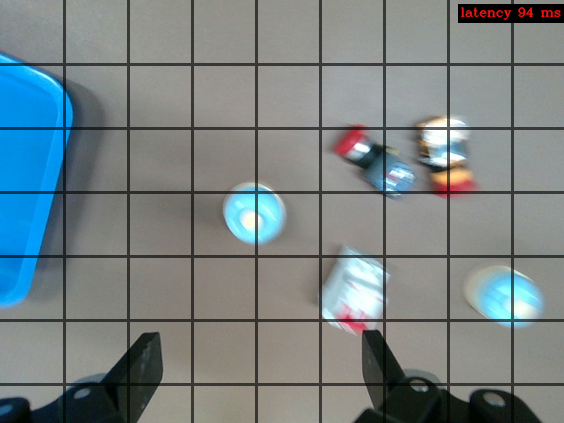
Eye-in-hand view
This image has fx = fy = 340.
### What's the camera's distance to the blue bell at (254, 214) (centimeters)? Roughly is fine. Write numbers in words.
thirty-three centimetres

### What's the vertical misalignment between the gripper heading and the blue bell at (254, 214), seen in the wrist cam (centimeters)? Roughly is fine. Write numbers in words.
four centimetres up

